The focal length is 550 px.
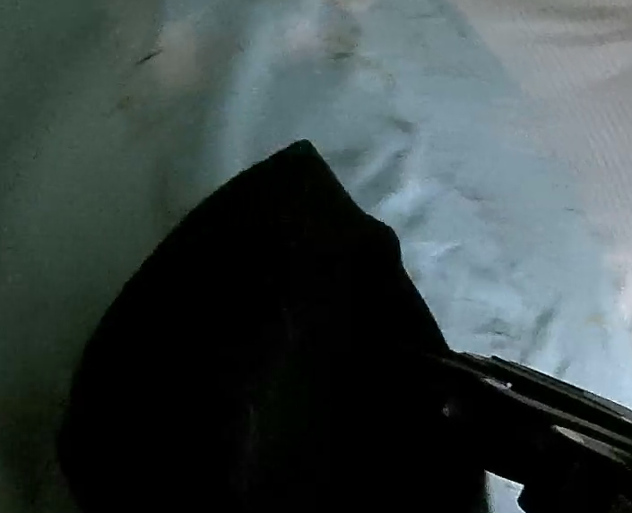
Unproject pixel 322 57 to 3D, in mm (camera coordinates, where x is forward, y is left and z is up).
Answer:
(359, -11, 135)

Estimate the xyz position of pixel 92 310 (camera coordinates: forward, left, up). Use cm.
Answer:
(15.2, 6.5, -1.5)

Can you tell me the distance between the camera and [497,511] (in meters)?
0.315

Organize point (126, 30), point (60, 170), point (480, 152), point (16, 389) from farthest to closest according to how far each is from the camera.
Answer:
point (480, 152)
point (126, 30)
point (60, 170)
point (16, 389)

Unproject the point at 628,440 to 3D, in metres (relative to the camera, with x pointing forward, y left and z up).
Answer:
(0.175, -0.122, -0.059)

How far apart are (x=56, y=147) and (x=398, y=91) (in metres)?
0.342

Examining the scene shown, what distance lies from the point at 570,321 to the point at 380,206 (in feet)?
1.135

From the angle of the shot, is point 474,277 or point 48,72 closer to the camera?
point 48,72

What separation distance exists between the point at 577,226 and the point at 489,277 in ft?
0.942

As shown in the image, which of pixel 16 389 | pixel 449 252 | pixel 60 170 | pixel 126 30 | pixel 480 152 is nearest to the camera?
pixel 16 389

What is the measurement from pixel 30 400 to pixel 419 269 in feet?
0.843

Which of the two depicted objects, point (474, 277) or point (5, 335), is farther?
point (474, 277)

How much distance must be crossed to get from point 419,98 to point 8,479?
0.448 m

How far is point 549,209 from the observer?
603 millimetres

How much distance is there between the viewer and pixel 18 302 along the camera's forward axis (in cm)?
13.4

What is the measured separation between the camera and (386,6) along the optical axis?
0.515 metres

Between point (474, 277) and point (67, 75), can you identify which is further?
point (474, 277)

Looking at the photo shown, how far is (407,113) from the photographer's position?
1.446 feet

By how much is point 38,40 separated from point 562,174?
62.2cm

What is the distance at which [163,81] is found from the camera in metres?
0.210

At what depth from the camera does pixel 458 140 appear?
50.2 cm

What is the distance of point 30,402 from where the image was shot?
126 mm

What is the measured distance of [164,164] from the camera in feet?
0.651
